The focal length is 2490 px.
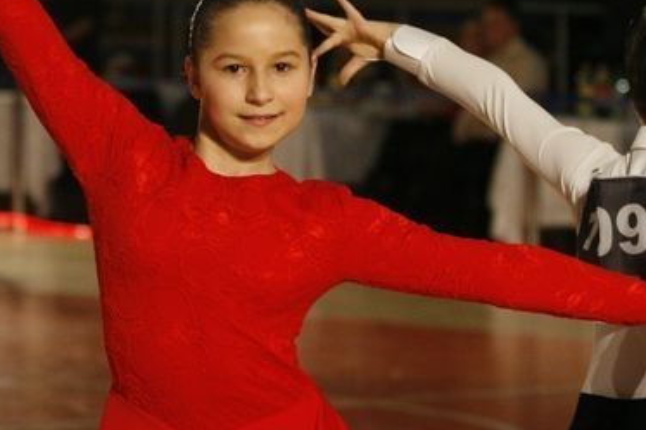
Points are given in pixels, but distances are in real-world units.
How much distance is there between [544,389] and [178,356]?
263 inches

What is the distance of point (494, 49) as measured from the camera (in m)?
14.8

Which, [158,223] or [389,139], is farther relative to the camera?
[389,139]

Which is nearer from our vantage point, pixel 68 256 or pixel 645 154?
pixel 645 154

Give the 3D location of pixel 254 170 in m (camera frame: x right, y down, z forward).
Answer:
(-0.11, -0.07, 4.14)

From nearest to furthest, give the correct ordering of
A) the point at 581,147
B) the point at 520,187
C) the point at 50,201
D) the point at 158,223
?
the point at 158,223
the point at 581,147
the point at 520,187
the point at 50,201

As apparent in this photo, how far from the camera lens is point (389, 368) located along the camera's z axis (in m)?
11.2

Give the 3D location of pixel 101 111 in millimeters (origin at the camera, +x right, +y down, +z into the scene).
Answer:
(-372, -174, 4169)

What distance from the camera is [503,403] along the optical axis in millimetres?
10287

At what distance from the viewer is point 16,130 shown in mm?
16977

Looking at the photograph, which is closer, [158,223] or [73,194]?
[158,223]

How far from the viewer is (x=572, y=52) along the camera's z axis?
53.3 ft

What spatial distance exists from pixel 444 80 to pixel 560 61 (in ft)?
35.8

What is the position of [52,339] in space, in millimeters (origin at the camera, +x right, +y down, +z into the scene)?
(-1294, 595, 11921)

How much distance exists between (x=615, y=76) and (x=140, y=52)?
6.17 meters

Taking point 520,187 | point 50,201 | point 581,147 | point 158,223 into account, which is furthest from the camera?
point 50,201

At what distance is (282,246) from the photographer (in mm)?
4068

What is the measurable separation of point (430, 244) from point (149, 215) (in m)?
0.46

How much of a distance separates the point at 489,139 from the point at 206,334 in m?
11.1

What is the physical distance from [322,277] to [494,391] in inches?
258

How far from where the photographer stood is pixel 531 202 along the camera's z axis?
14669mm

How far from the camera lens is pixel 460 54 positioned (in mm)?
5129

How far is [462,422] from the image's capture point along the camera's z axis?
9.88 meters
